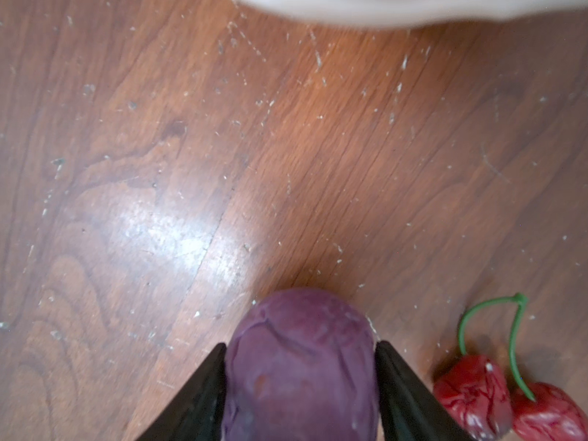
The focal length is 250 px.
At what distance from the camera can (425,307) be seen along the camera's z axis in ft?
0.369

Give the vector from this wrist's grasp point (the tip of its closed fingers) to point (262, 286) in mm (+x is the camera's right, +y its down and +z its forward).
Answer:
(-17, -20, 19)

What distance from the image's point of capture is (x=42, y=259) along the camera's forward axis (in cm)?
11.8

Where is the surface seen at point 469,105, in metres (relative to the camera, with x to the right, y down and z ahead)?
(0.069, -0.042, 0.094)

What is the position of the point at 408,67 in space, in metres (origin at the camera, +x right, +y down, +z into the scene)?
(0.044, -0.055, 0.092)

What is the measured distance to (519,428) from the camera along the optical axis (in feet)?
0.350

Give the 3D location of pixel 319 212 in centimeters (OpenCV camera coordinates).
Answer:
(1.1, -0.3, 10.6)

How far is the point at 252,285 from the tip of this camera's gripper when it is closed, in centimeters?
3.5

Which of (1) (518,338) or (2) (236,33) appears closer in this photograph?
(2) (236,33)

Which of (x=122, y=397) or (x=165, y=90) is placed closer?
(x=165, y=90)

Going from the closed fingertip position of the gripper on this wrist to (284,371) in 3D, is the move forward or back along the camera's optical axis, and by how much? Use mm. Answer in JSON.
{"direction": "back", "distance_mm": 25}

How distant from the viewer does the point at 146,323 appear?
4.80 inches

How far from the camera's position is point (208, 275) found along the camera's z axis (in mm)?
115

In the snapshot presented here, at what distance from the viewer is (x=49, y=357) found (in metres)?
0.129

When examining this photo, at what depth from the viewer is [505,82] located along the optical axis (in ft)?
0.300

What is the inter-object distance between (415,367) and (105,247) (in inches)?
6.07

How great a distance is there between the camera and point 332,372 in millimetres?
70

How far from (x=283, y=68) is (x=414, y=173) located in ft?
0.216

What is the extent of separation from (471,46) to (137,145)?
0.137 metres

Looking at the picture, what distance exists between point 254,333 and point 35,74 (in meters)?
0.128

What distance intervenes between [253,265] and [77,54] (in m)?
0.105

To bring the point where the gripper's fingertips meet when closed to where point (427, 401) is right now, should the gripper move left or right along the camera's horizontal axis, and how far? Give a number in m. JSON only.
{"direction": "right", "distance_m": 0.033}

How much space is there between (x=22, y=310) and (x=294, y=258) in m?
0.133

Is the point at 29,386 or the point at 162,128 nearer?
the point at 162,128

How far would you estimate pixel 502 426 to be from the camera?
98 millimetres
